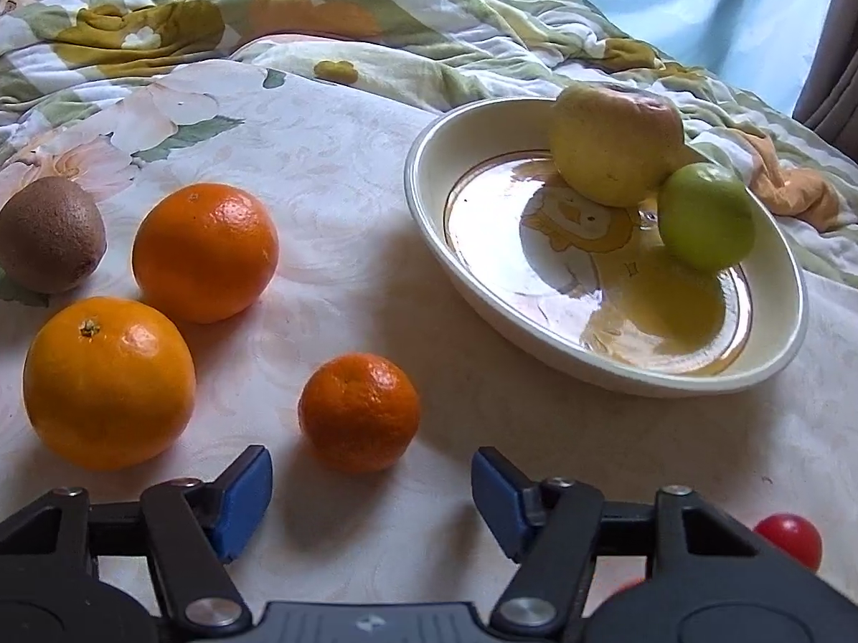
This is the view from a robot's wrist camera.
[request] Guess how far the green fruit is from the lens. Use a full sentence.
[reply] Relative to the camera, the green fruit sits at a depth of 19.7 cm.
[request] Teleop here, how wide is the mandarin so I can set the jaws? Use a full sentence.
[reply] Edge to edge, the mandarin spans 3.6 cm.
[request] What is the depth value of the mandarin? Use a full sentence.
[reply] The mandarin sits 15.0 cm from the camera.
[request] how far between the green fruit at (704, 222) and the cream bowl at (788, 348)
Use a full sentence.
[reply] Going straight from the green fruit to the cream bowl covers 6.8 cm.
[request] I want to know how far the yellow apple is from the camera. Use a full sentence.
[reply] The estimated depth of the yellow apple from the camera is 21.5 cm.
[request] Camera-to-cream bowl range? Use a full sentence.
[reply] In camera coordinates, the cream bowl has a depth of 16.0 cm.
